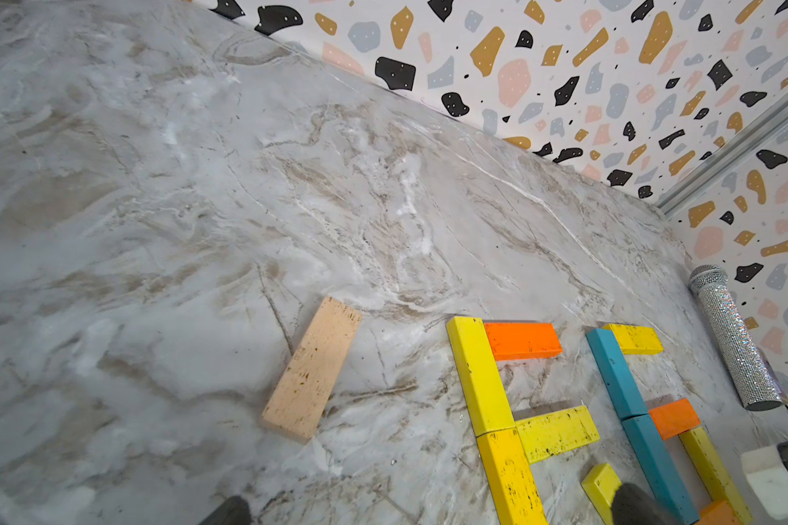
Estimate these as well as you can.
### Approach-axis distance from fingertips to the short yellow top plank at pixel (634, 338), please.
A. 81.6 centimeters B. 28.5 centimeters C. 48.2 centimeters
B.

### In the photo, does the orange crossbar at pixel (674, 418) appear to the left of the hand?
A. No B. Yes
A.

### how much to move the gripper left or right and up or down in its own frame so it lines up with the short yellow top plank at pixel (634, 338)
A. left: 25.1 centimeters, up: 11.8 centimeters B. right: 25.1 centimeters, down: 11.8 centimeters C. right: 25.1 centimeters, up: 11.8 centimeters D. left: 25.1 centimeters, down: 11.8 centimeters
B.

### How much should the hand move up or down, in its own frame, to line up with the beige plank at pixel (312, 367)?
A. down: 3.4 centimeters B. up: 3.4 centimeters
A.

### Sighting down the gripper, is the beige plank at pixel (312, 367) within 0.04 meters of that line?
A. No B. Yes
A.

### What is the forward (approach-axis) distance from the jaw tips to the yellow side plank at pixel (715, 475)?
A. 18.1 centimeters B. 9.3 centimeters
A.

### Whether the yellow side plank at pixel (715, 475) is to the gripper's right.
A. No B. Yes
B.

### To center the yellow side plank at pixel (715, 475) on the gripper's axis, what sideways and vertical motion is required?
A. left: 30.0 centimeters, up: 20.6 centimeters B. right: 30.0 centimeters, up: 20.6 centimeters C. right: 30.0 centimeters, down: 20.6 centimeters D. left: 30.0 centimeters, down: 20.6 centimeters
C.

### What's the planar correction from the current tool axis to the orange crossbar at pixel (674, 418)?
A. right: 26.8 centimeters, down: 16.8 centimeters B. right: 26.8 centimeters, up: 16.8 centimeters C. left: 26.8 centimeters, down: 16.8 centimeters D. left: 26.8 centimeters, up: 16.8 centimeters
A.

